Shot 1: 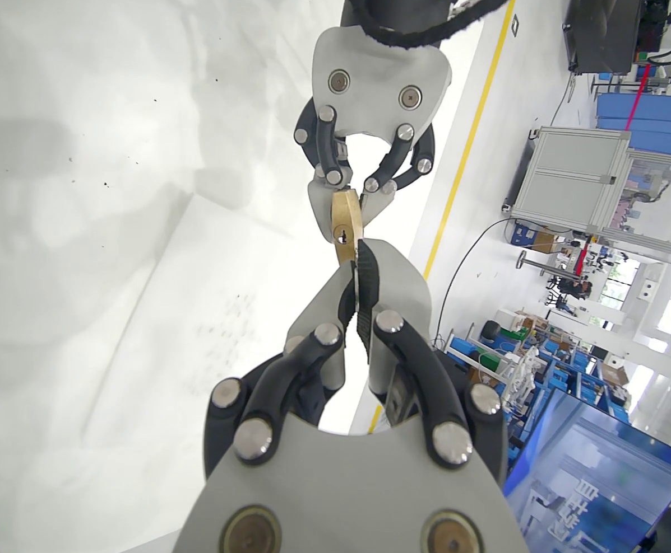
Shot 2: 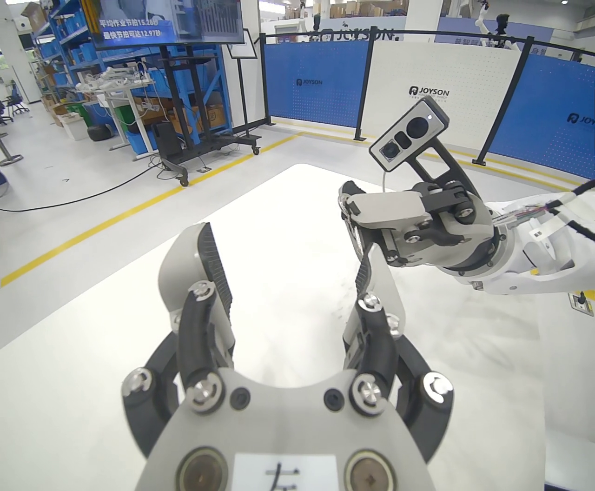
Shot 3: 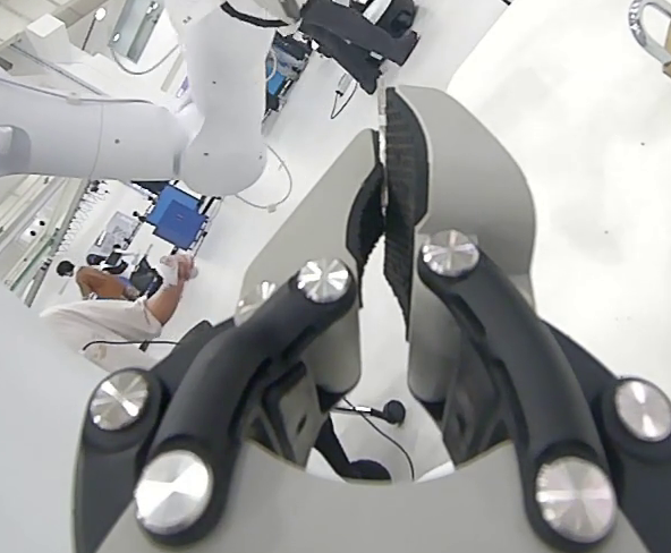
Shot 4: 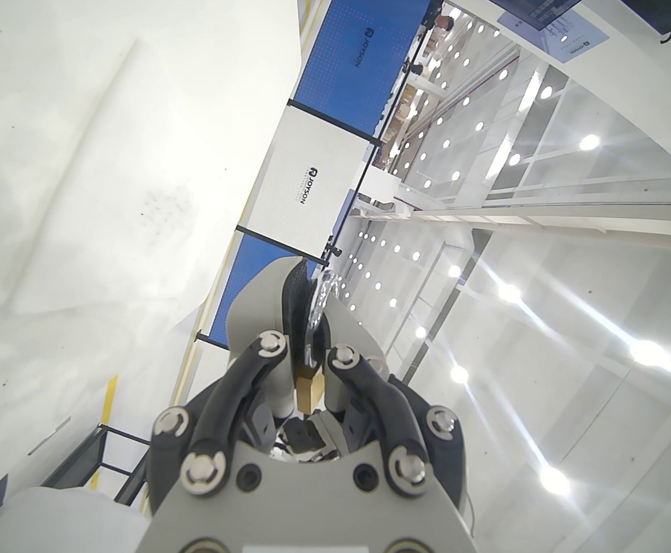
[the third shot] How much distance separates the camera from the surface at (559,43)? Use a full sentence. The distance from the camera to the surface at (559,43) is 0.44 m.
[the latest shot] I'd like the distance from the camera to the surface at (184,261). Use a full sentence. The depth of the surface at (184,261) is 0.41 m.
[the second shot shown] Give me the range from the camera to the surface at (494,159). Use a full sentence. From the lens, the surface at (494,159) is about 2.38 m away.
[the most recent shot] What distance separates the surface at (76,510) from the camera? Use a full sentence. The surface at (76,510) lies at roughly 0.31 m from the camera.
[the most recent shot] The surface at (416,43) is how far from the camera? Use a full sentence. The surface at (416,43) is at a depth of 2.78 m.
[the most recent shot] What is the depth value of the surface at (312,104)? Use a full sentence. The camera is separated from the surface at (312,104) by 2.91 m.
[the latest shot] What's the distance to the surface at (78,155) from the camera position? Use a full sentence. Seen from the camera, the surface at (78,155) lies at a depth of 0.16 m.
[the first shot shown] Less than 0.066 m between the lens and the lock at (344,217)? No
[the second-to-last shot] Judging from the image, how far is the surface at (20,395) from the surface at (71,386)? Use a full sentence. Taking depth into account, the surface at (20,395) and the surface at (71,386) are 0.03 m apart.
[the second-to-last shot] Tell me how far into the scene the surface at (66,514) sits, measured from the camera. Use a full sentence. The distance from the camera to the surface at (66,514) is 0.37 m.
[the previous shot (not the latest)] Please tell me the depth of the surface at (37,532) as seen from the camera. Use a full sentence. The surface at (37,532) lies at roughly 0.36 m from the camera.
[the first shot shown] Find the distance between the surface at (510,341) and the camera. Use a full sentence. Looking through the camera, the surface at (510,341) is about 4.06 m away.
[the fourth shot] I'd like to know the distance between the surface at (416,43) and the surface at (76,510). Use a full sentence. Taking depth into account, the surface at (416,43) and the surface at (76,510) are 3.81 m apart.
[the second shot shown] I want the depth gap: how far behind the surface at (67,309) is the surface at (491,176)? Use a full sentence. From the viewpoint, the surface at (491,176) is farther than the surface at (67,309) by approximately 1.83 m.
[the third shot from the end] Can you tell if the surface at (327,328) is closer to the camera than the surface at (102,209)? Yes
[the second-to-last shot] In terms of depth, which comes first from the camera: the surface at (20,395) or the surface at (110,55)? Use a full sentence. Comparing the surface at (20,395) with the surface at (110,55), the nearer to the camera is the surface at (20,395).
